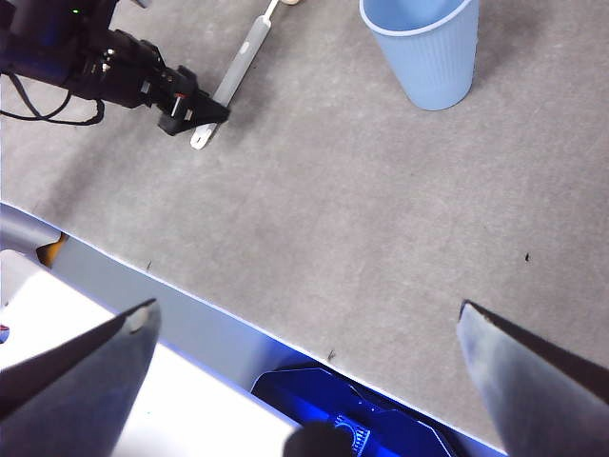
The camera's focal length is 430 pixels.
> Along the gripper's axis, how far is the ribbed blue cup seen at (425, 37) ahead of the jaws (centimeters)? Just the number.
19
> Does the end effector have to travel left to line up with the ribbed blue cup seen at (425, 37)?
No.
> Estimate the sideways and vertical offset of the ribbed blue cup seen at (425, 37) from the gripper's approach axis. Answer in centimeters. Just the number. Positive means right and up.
(8, 9)
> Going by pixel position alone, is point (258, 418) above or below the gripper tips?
Below.
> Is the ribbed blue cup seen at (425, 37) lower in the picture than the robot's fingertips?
No.
